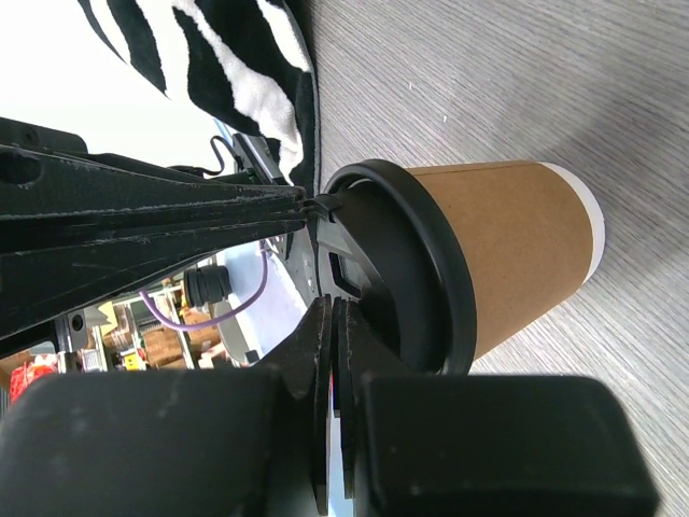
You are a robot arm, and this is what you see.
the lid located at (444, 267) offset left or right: Right by 1.2 in.
